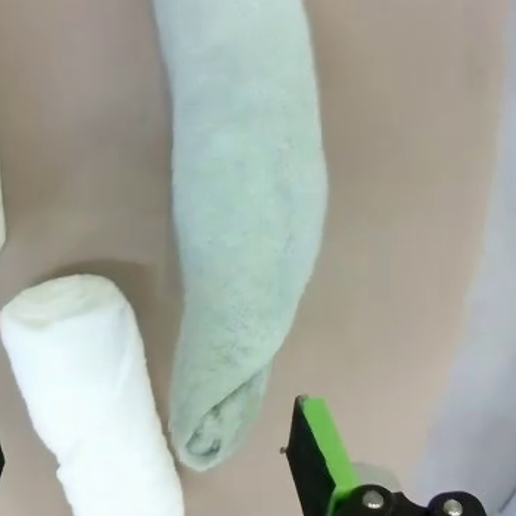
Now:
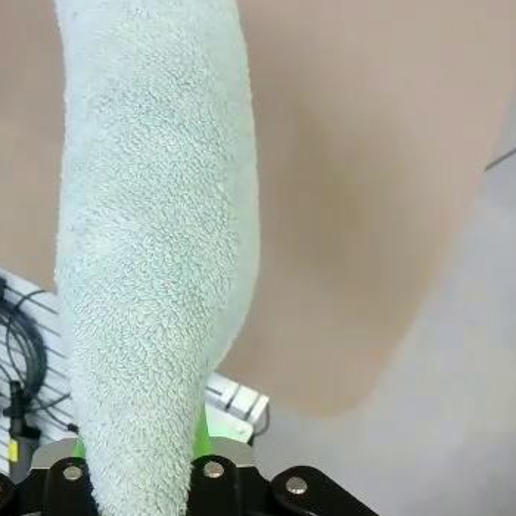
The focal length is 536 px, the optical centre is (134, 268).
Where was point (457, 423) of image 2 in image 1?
[497, 345]
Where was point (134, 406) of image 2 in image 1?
moved
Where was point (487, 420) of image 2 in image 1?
out of view
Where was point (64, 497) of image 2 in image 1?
on the gripper
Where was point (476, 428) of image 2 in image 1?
out of view
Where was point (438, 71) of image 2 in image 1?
[378, 213]
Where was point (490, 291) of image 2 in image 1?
[490, 210]
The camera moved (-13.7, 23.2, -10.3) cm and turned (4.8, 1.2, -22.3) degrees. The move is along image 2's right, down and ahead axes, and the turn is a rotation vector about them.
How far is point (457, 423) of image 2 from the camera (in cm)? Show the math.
Same point in image 1: (497, 345)
Lens distortion: too large to triangulate
Depth by eye ≈ 135.8 cm
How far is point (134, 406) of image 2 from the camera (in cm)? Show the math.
Same point in image 1: it moved, so can't triangulate
Depth by eye ≈ 10.4 cm
